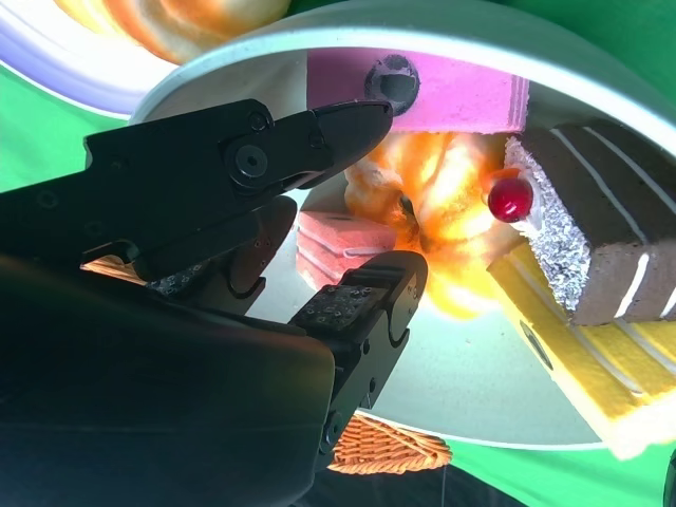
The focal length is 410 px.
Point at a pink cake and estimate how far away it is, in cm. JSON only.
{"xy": [437, 94], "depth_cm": 11.8}
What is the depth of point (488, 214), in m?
0.157
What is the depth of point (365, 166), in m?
0.179
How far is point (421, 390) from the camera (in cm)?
20.8
